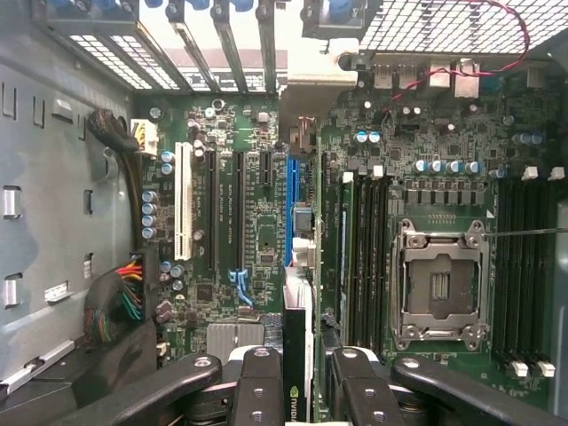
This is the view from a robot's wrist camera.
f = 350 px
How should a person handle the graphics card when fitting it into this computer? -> Hold it by its edges and bracket, without touching the gold contacts, and press it in straight.
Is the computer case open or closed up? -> Open, with the insides exposed
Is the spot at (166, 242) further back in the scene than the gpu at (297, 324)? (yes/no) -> Yes
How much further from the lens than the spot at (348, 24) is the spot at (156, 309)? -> 10.2 centimeters
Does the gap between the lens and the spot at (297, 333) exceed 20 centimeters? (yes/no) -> No
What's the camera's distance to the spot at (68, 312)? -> 18.9 centimeters
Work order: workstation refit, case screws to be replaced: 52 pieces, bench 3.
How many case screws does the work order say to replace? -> 52 pieces
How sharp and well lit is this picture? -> It is bright enough to see the parts, but rather soft and low in detail, with glare through the vents at the top.
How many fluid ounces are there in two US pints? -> There are 32 US fluid ounces in two US pints.
